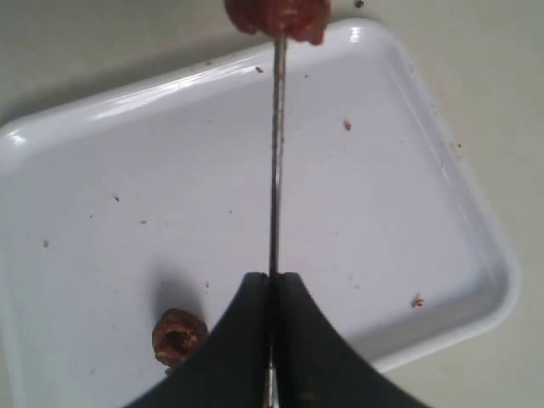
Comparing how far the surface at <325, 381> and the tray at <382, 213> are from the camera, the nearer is the surface at <325, 381>.
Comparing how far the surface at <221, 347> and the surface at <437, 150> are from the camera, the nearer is the surface at <221, 347>.
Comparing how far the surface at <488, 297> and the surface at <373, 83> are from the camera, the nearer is the surface at <488, 297>.
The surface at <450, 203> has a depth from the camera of 236 mm.
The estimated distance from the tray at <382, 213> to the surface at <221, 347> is 173 mm.
